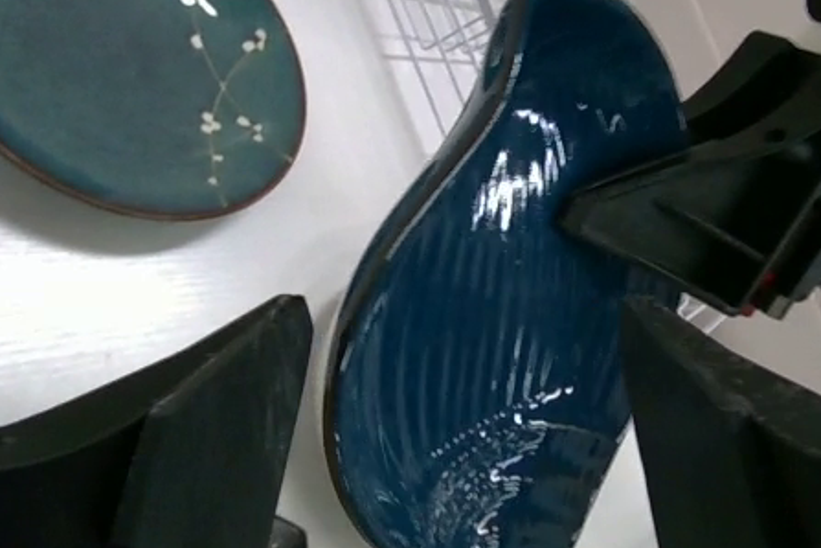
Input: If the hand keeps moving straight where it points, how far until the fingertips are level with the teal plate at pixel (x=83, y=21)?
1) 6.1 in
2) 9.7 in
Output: 2
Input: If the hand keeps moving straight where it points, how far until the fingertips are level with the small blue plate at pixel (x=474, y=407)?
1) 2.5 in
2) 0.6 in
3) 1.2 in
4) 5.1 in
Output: 2
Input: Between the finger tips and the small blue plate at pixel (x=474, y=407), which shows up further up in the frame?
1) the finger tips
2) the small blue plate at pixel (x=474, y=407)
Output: 1
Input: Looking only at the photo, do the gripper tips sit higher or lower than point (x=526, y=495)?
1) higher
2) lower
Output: 1
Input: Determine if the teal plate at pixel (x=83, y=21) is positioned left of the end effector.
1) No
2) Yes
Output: 2
